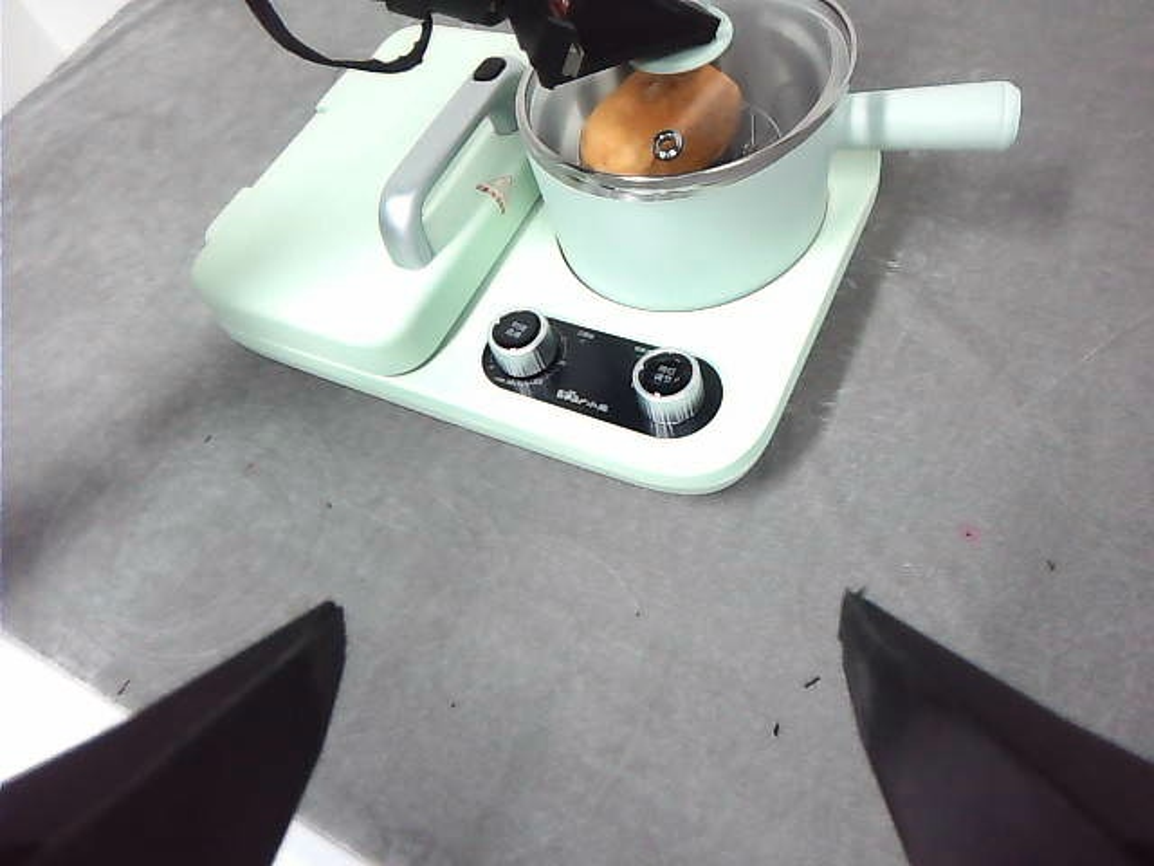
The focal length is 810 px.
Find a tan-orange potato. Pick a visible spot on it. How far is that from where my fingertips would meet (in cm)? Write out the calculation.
Where the fingertips would meet: pixel (598, 625), depth ~ 12.3 cm
Tan-orange potato: pixel (662, 121), depth ~ 38.7 cm
Ahead = object depth - fingertip depth = 38.7 - 12.3 = 26.4 cm
Right of the fingertips ~ 3.3 cm
Down from the fingertips ~ -17.6 cm
Straight-line distance = sqrt(ahead**2 + right**2 + down**2) = sqrt(26.4**2 + 3.3**2 + (-17.6)**2) = 31.9 cm
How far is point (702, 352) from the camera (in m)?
0.42
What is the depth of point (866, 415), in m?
0.44
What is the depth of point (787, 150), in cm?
36.3
